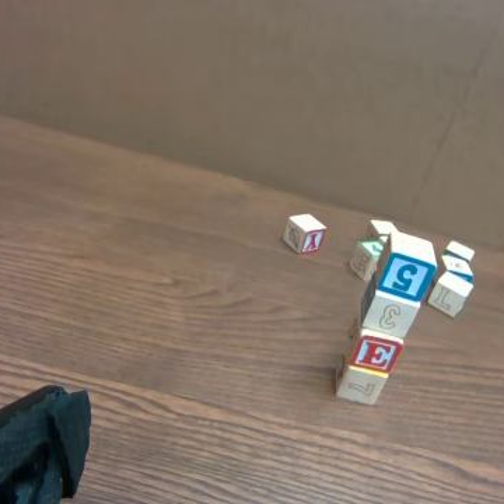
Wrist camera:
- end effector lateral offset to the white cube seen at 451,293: right: 15.1 cm
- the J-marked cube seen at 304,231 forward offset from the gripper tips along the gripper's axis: 36.2 cm
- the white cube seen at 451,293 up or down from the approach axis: down
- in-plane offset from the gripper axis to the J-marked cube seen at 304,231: right: 0.5 cm / down: 11.5 cm
